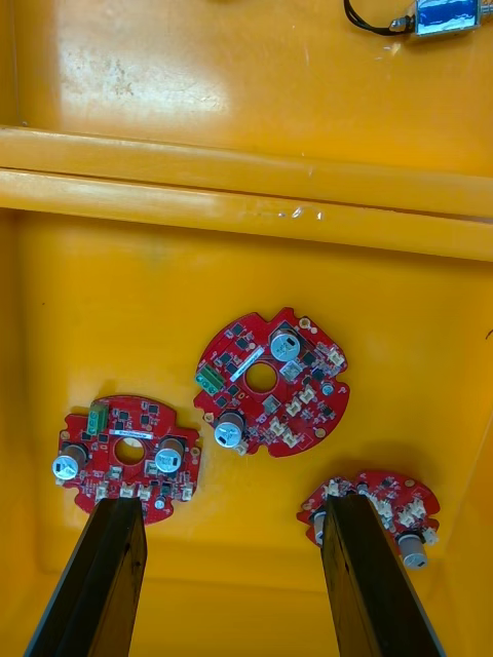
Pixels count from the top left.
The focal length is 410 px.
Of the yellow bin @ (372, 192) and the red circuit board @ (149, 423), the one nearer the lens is the yellow bin.
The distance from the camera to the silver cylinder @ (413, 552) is 10.4 in.
